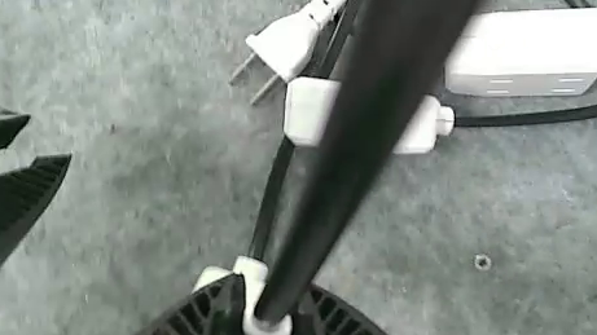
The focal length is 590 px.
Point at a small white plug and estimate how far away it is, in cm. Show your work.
Pixel: (285, 43)
Opposite edges: (276, 21), (305, 65)
Size in the image = √((305 − 276)² + (65 − 21)²) = 53 px
True size ≈ 1.9 cm
Distance from the camera = focal length × true size ÷ size in the image = 590 × 1.9 ÷ 53 = 21.2 cm
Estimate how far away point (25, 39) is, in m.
0.253
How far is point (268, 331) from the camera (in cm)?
12.0
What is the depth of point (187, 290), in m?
0.217
